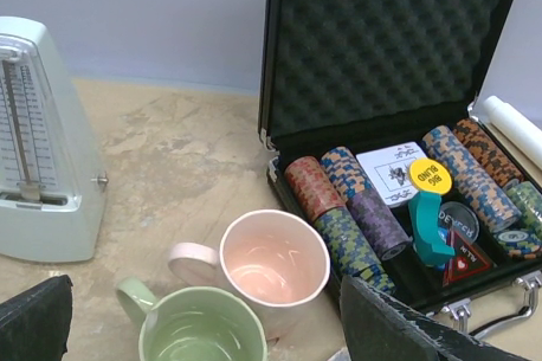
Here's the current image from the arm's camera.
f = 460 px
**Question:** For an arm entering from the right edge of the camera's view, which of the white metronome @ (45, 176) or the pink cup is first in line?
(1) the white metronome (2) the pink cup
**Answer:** 2

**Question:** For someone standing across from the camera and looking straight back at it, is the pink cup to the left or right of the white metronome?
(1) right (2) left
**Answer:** 2

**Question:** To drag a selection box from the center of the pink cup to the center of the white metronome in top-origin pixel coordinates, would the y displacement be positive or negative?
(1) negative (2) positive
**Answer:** 1

